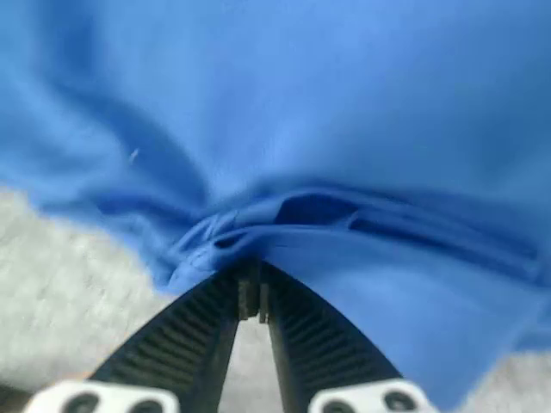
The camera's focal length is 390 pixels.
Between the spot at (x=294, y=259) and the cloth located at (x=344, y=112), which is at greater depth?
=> spot at (x=294, y=259)
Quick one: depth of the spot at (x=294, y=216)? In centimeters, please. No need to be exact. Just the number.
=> 13
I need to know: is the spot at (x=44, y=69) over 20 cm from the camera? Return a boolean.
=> false
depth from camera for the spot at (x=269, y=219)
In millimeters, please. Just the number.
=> 126
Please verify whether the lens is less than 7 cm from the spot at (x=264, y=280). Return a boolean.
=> false
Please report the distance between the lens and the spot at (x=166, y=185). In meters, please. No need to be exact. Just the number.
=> 0.13
